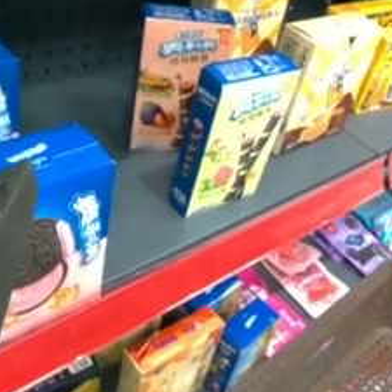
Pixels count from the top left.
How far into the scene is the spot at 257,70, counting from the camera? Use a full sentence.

The spot at 257,70 is at a depth of 476 millimetres.

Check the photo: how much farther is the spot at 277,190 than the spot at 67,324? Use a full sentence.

From the camera, the spot at 277,190 is more distant than the spot at 67,324 by 161 millimetres.

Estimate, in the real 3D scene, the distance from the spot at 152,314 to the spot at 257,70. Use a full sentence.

The 3D distance between the spot at 152,314 and the spot at 257,70 comes to 232 millimetres.

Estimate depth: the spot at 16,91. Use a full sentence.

The spot at 16,91 has a depth from the camera of 466 millimetres.

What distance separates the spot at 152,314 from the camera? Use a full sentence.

The spot at 152,314 lies at roughly 512 millimetres from the camera.

